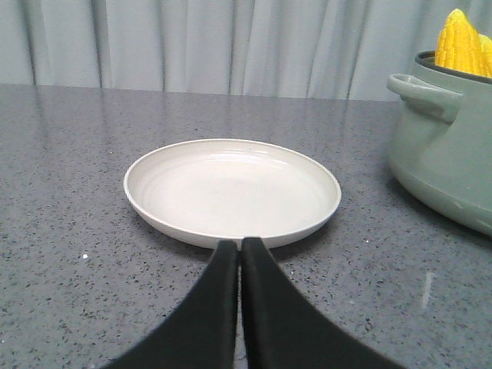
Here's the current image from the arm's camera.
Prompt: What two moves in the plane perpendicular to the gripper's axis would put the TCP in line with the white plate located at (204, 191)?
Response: left: 29 millimetres, down: 85 millimetres

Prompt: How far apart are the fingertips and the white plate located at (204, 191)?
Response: 252 millimetres

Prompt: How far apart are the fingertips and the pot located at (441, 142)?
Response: 274 millimetres

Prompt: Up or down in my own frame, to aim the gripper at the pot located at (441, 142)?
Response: down

